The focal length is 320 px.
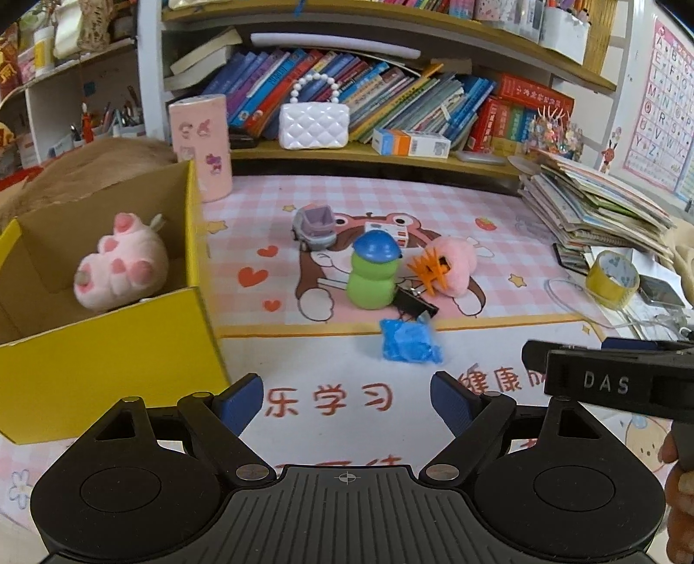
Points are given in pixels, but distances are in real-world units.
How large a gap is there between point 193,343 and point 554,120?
2.488ft

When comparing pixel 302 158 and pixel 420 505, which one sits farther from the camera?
pixel 302 158

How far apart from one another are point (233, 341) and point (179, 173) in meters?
0.18

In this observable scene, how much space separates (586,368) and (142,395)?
24.4 centimetres

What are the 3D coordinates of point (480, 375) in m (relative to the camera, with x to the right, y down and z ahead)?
(0.116, 0.068, 0.264)

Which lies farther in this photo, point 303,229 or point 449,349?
point 303,229

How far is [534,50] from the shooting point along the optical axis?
0.39 meters

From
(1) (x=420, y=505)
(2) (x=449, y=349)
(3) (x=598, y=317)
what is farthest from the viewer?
(3) (x=598, y=317)

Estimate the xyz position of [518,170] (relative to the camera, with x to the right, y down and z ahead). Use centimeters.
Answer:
(37.2, -28.0, 59.9)

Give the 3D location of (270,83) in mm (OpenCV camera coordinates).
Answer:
(-145, -400, 495)

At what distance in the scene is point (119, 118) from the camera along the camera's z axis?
55.6 centimetres

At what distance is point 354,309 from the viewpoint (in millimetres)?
311

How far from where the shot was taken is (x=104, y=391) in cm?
15.9

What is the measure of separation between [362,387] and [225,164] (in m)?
0.39

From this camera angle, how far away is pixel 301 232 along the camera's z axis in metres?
0.37

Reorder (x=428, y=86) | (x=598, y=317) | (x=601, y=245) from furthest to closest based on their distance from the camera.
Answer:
(x=428, y=86) > (x=601, y=245) > (x=598, y=317)

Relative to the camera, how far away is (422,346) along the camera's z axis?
26.3 centimetres

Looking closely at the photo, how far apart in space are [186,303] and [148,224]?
0.22 m

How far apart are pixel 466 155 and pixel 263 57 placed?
445mm

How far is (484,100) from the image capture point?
529mm

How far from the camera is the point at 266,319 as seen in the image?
292mm

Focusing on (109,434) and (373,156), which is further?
(373,156)

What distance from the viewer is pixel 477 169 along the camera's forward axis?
1.879 feet
